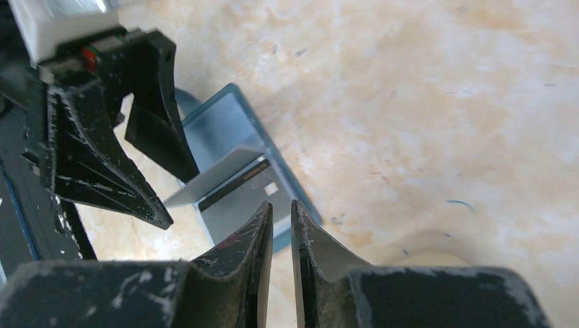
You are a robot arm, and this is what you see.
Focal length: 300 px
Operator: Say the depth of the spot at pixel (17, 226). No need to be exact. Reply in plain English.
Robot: Depth: 0.36 m.
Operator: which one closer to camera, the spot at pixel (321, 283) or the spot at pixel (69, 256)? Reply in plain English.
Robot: The spot at pixel (321, 283) is nearer.
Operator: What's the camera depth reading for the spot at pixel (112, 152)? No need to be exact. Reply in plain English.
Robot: Somewhere near 0.18 m.
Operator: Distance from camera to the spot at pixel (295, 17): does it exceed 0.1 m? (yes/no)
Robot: Yes
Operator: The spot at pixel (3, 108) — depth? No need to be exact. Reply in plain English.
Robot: I'd say 0.37 m.
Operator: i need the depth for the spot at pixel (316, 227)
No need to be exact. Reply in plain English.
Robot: Its depth is about 0.11 m.
